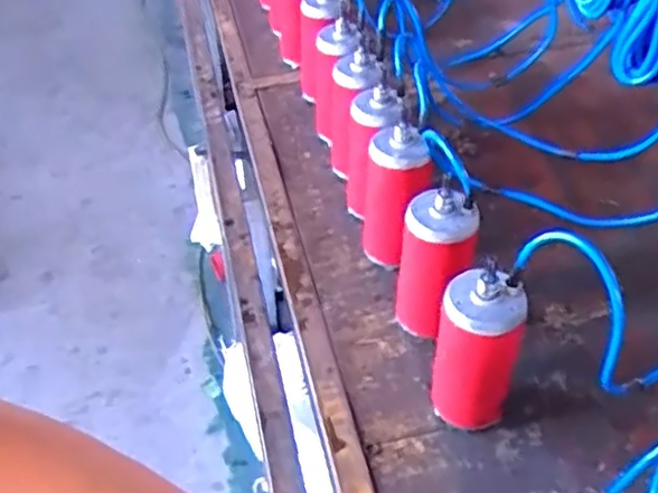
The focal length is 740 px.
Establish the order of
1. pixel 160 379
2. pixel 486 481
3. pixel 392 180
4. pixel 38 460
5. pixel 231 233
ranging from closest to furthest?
pixel 38 460 → pixel 486 481 → pixel 392 180 → pixel 231 233 → pixel 160 379

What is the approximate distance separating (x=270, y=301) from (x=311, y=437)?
0.374 m

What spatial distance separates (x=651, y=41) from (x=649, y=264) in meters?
0.325

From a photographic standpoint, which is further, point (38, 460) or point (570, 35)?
point (570, 35)

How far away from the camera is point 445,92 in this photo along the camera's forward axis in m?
1.157

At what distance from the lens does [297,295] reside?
0.914 metres

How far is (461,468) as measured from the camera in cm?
73.8

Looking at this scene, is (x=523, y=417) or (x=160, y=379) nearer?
(x=523, y=417)

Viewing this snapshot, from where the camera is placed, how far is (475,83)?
111.6cm

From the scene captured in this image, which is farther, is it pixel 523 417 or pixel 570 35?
pixel 570 35

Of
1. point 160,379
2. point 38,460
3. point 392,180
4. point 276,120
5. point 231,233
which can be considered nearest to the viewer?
point 38,460

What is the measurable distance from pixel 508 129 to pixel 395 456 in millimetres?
492

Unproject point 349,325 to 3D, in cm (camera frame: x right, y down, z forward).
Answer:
(2.4, 9.4, 87.6)

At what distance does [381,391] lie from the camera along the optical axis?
2.682ft

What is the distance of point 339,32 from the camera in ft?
3.374

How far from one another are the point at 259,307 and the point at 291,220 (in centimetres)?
16.8

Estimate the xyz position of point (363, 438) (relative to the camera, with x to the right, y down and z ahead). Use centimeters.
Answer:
(3.6, 20.1, 77.6)

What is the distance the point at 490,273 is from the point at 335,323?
25.7 centimetres

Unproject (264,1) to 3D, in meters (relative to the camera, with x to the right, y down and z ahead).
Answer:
(-0.122, -0.463, 1.403)

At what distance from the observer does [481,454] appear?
74.5cm

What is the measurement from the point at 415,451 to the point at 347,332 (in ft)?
0.545

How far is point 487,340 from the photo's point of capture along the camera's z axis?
0.670m

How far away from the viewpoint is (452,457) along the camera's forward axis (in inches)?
29.51
